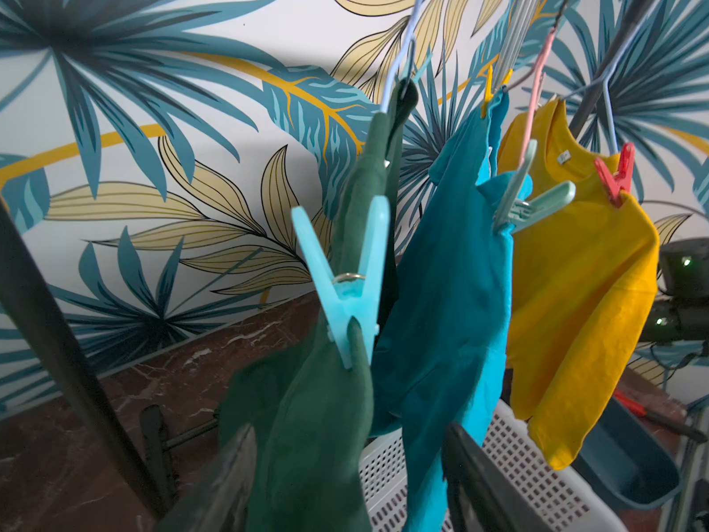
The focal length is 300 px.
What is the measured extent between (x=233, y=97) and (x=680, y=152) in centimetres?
84.9

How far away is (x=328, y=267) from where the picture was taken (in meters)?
0.099

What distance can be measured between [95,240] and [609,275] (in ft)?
2.101

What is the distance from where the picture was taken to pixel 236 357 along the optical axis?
1.907 ft

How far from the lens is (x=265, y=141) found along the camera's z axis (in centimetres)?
51.6

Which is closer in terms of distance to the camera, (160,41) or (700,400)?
(160,41)

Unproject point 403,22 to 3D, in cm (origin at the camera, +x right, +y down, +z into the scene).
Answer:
(9.4, -43.9, 57.3)

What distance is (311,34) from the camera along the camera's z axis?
1.568ft

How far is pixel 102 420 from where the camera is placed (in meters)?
0.195

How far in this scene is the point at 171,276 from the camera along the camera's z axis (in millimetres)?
528

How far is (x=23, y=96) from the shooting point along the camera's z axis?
317mm

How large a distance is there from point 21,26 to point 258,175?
0.303m

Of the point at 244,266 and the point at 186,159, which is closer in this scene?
the point at 186,159

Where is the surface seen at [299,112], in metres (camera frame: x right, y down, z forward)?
(-0.099, -0.258, 0.529)

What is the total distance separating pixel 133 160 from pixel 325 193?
0.352 metres

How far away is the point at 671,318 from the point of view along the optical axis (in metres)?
0.412

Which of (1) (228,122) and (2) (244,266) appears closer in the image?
(1) (228,122)
